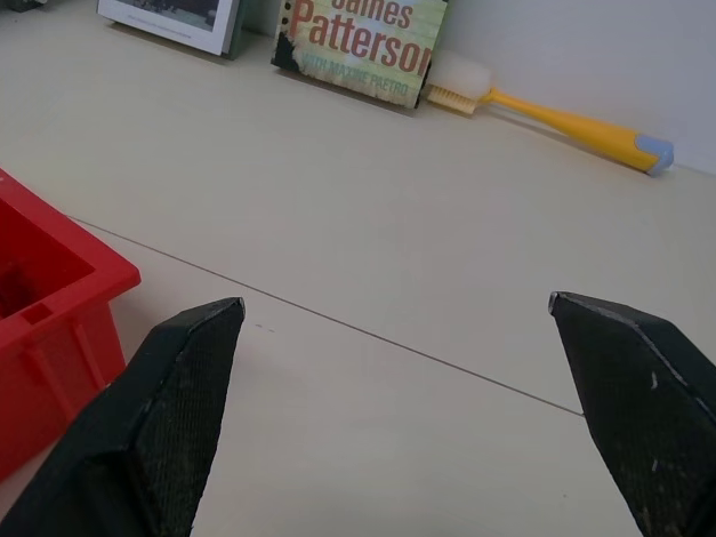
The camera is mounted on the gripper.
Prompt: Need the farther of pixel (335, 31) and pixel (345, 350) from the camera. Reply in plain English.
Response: The more distant is pixel (335, 31).

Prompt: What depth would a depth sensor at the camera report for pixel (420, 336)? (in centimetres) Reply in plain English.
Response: The depth is 27.5 cm.

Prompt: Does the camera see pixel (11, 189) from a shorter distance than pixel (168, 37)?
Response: Yes

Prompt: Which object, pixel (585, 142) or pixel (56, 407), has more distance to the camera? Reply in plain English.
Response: Pixel (585, 142) is further.

